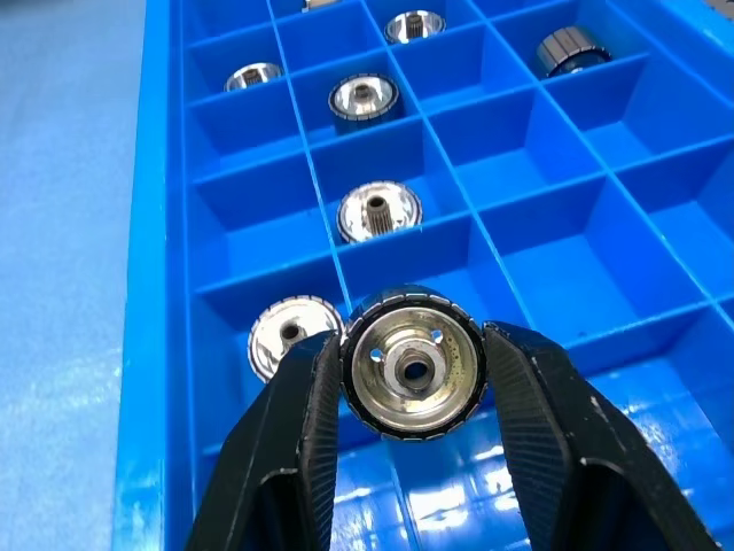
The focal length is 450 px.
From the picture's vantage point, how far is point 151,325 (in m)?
0.12

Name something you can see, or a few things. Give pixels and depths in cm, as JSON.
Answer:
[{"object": "roller", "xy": [413, 363], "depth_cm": 11.1}]

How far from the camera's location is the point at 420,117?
186mm

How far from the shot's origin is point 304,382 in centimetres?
7.9

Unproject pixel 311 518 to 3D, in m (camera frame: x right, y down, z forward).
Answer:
(-0.009, 0.036, 0.067)

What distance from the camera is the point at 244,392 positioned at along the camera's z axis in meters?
0.16

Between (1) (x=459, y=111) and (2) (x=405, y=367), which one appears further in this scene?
(1) (x=459, y=111)

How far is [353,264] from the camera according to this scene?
162 millimetres

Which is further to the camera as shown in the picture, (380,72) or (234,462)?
(380,72)

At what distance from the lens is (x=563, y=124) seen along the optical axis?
175mm

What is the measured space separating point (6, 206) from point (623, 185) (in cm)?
32.4

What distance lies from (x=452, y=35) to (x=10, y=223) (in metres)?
0.26

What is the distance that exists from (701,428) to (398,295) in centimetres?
11.2

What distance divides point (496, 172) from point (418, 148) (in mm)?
39

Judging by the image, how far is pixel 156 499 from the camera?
93 millimetres

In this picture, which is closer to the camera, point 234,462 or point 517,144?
point 234,462

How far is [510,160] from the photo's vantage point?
0.686 ft

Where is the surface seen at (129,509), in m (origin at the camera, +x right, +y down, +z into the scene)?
(-0.050, 0.048, 0.092)
